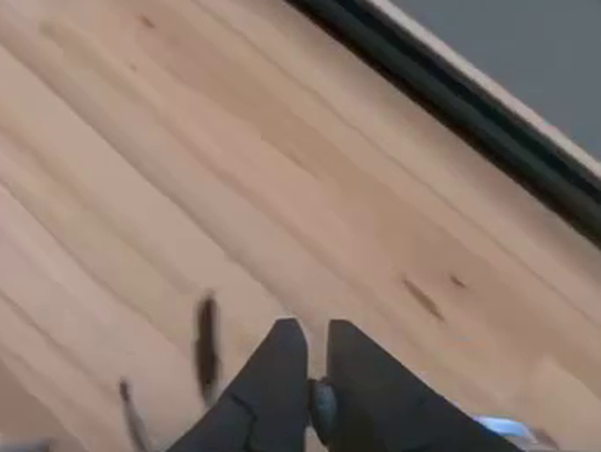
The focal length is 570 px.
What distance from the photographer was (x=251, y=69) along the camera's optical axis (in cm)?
32.2

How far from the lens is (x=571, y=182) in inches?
11.91

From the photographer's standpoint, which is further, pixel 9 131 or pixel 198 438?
pixel 9 131

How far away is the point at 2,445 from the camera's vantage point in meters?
0.256

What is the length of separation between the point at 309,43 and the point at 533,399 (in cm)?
22.2

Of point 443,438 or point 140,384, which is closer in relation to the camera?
point 443,438

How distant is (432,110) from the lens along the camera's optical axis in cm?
32.3

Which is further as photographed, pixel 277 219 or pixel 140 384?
pixel 277 219

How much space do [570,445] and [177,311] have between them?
20.1 centimetres

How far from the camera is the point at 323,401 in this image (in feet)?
0.295

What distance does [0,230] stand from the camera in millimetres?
285

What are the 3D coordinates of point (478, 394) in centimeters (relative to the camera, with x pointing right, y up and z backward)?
(8.6, -8.2, -28.2)

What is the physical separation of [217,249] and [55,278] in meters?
0.083

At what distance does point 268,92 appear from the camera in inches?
12.54

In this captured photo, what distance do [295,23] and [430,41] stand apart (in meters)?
0.076

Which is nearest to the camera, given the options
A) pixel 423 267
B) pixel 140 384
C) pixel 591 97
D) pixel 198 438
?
pixel 198 438

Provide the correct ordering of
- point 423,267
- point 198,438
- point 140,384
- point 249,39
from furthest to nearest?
point 249,39, point 423,267, point 140,384, point 198,438

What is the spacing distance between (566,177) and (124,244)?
229mm

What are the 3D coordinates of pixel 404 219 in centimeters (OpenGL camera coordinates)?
(5.3, 0.3, -30.4)

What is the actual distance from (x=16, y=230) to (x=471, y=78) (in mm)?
251

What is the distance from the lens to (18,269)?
0.280 metres

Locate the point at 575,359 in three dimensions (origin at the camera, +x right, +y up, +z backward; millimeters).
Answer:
(135, -66, -291)

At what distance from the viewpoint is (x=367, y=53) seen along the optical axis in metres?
0.329
